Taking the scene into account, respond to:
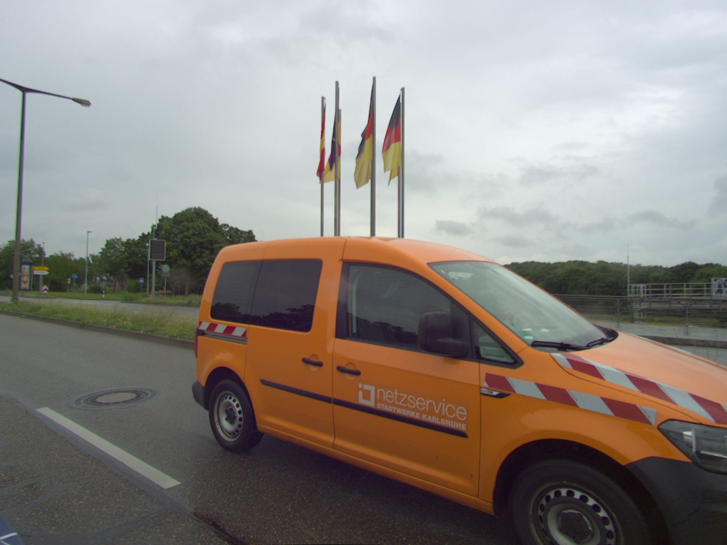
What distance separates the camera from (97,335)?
10.9 meters

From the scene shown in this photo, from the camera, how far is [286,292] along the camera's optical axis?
3437mm

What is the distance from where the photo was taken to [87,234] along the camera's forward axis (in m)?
56.9

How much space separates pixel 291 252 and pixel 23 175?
21.9 metres

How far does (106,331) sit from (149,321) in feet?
3.64

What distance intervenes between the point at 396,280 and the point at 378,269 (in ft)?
0.80

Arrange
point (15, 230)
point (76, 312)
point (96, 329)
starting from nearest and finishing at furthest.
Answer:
point (96, 329)
point (76, 312)
point (15, 230)

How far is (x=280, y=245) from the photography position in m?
4.09

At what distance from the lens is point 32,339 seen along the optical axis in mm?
10111

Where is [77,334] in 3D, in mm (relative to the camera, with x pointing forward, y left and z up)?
(11047, 7251, -1552)

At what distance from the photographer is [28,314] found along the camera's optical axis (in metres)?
15.7

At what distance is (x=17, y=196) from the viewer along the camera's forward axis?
761 inches

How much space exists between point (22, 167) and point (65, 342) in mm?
14518

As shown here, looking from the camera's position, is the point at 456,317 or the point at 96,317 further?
the point at 96,317

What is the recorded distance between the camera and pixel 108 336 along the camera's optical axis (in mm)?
10788

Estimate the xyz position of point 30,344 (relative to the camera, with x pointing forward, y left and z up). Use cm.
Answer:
(944, 728, -153)

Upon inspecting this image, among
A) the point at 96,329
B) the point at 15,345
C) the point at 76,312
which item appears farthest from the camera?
the point at 76,312

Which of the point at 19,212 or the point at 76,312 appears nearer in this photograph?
the point at 76,312

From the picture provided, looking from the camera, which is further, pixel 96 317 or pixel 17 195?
pixel 17 195

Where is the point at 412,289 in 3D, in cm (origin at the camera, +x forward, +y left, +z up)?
(452, -48, -17)

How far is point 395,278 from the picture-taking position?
15.2 feet

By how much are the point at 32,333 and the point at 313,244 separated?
10.8 meters

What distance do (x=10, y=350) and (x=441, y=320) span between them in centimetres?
889
